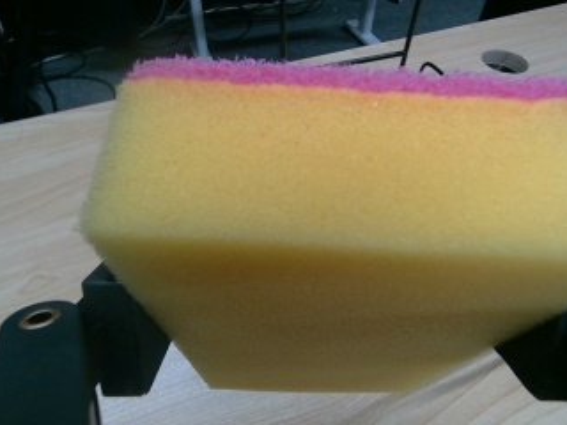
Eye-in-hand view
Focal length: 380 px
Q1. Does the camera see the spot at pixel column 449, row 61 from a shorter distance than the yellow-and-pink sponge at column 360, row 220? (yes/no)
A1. no

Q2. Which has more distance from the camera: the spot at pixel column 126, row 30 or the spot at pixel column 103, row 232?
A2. spot at pixel column 126, row 30

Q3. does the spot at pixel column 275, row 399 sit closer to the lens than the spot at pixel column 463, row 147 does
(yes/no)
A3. no

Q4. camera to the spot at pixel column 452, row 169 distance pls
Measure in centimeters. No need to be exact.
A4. 4

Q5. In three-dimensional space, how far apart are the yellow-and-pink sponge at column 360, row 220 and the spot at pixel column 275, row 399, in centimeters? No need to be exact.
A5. 19

